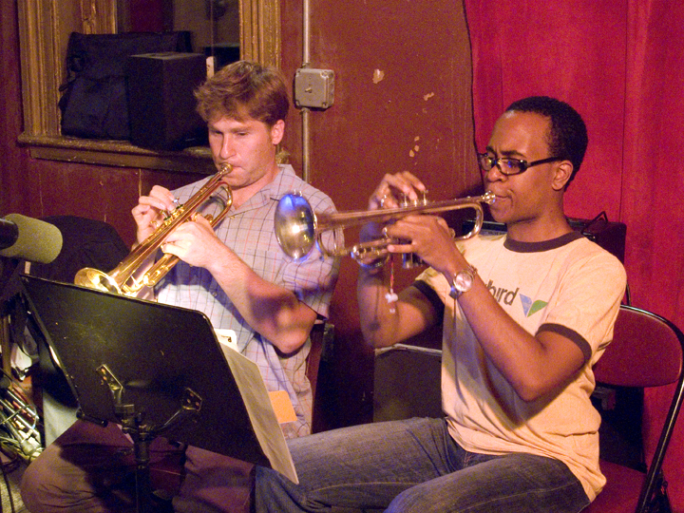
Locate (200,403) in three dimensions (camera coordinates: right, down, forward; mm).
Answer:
(-313, 325, 1612)

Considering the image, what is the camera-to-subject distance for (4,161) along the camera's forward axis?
4.10 m

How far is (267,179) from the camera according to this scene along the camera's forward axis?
238cm

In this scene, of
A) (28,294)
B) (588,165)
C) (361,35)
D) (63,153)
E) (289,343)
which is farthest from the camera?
(63,153)

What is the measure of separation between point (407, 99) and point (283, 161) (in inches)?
23.9

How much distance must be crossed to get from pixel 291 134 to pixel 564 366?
6.14 feet

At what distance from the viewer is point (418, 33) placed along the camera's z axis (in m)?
2.85

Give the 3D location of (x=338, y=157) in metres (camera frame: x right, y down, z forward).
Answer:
(-0.01, -0.43, 3.12)

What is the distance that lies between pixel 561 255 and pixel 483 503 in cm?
65

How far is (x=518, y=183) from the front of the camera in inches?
72.9

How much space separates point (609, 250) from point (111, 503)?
174 cm

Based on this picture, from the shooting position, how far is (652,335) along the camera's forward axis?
6.53 feet

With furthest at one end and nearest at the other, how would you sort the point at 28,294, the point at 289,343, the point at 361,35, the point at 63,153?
the point at 63,153 > the point at 361,35 > the point at 289,343 > the point at 28,294

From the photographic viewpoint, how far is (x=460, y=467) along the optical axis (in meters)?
1.85

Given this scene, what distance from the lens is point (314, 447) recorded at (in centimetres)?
190

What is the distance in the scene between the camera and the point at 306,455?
6.14 ft

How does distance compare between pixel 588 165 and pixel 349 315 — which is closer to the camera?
pixel 588 165

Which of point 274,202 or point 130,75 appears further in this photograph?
point 130,75

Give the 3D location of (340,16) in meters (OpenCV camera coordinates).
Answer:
(-0.01, -0.99, 3.00)

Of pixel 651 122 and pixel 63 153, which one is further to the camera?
pixel 63 153

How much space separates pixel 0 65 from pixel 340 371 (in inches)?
99.8

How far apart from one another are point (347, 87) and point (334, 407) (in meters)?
1.41

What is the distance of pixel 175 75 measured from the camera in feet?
10.6
